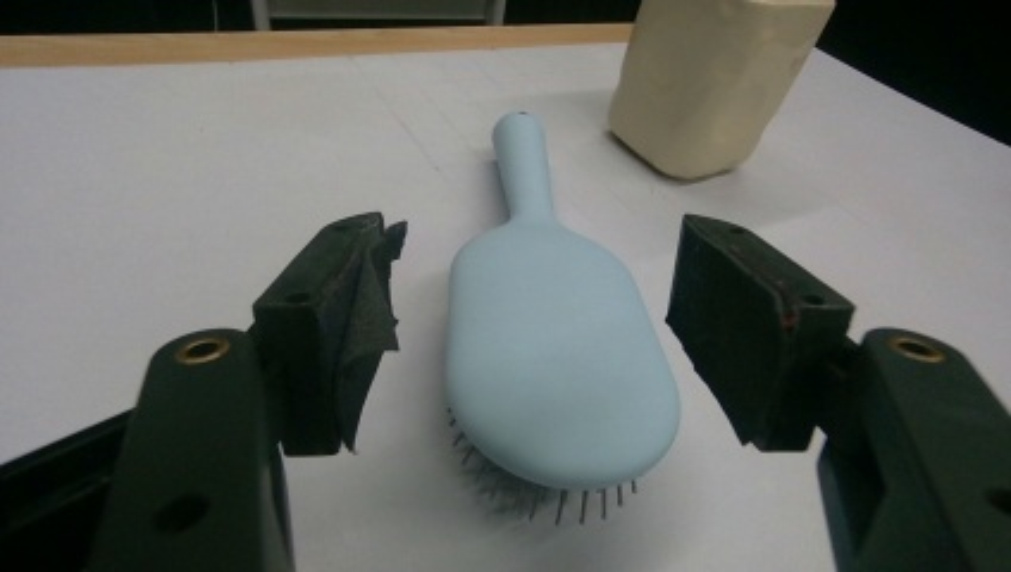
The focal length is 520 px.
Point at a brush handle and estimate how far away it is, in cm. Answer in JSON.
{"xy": [518, 137], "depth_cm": 27.5}
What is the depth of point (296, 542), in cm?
14.8
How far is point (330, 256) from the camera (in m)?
0.09
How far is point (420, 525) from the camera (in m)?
0.16
